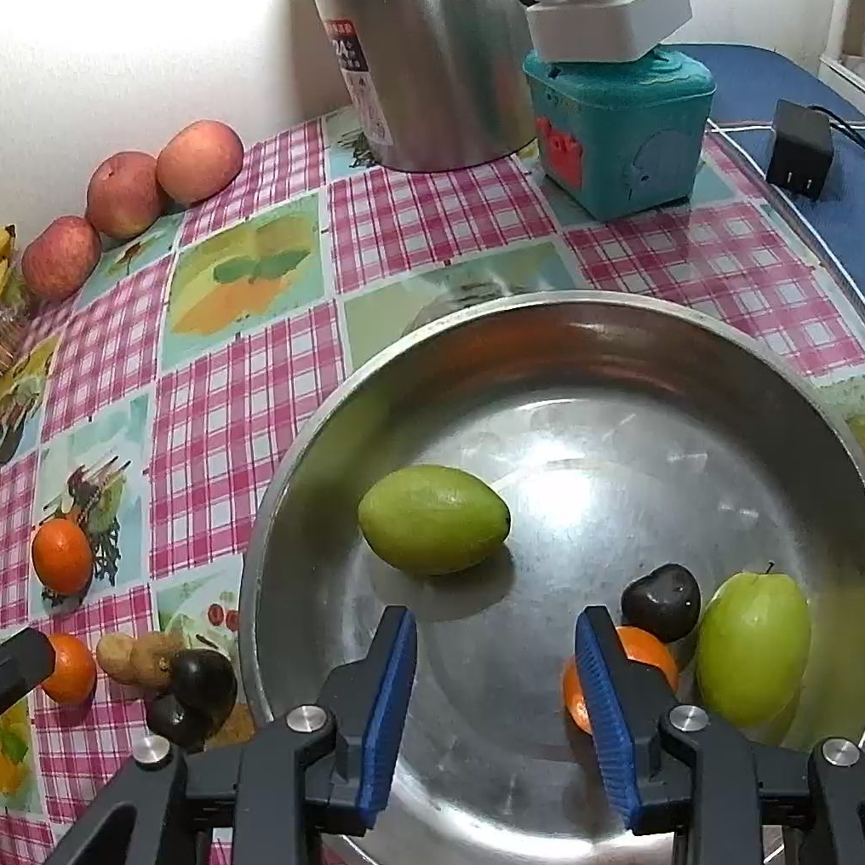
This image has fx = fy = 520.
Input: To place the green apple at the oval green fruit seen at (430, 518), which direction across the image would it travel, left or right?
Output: left
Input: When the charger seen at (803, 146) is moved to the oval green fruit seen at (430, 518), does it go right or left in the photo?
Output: left
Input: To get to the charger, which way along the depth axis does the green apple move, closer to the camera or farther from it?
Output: farther
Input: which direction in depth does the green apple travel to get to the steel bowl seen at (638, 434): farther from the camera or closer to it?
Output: farther
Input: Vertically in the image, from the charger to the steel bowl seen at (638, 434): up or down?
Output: down
